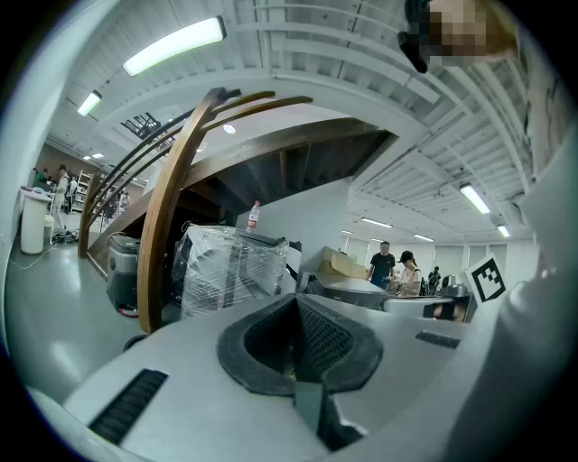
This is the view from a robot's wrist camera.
Tell me the distance from the viewpoint to the spot at (335, 111). Answer in cm. Round it. 102
What distance separates the spot at (315, 191) from the camera? Answer in cm. Round it. 226
Distance from camera: which is greater, the spot at (338, 155) or the spot at (306, 213)? spot at (306, 213)
What depth does the camera see the spot at (324, 204) at? Answer in cm. Round it. 227
Can you tell if the spot at (343, 259) is more than 80 cm away from the camera? Return a boolean. True
Length of the straight line joining the spot at (335, 111) and the spot at (306, 213)? Answer in cm. Round it. 149
depth from camera for the spot at (361, 147)
Answer in cm. Round it. 140
